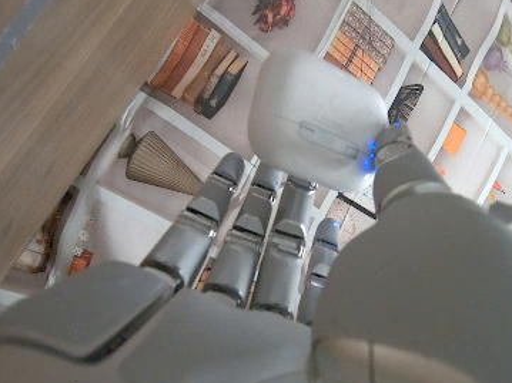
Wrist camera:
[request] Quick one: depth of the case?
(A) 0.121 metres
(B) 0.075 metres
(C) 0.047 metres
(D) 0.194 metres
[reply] A
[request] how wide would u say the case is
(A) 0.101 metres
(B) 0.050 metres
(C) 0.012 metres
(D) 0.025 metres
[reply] B
